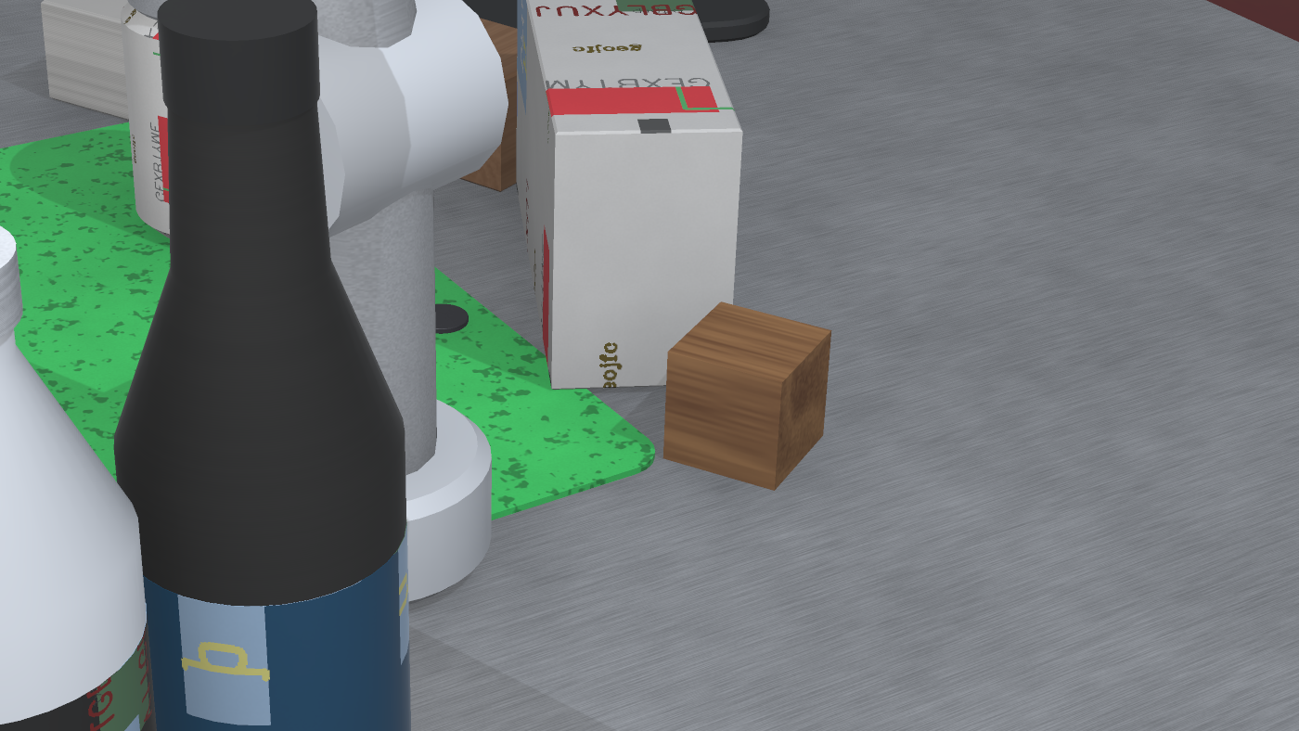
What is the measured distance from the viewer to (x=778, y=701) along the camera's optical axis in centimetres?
64.7

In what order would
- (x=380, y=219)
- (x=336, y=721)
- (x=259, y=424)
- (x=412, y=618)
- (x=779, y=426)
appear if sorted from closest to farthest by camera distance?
(x=259, y=424) → (x=336, y=721) → (x=380, y=219) → (x=412, y=618) → (x=779, y=426)

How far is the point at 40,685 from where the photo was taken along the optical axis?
0.435 m

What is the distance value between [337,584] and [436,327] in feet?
1.114

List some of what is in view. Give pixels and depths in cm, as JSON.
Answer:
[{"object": "cube", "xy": [746, 394], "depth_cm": 73.0}]

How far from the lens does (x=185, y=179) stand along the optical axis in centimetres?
45.4

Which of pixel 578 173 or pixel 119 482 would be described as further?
pixel 578 173

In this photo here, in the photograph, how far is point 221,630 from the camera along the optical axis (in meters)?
0.483

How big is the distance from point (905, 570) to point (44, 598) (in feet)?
1.092

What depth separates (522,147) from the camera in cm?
88.3

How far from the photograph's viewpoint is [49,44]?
38.49 inches

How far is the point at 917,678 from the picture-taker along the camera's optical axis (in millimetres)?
658

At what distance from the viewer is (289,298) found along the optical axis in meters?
0.464

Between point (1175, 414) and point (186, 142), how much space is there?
435 mm

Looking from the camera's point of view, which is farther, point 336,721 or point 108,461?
point 108,461

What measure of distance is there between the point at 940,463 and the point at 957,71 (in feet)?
1.108

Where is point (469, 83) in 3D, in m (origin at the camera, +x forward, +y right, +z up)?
(0.628, -0.048, 0.075)

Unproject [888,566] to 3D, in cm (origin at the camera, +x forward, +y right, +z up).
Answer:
(70.6, 7.1, -6.0)
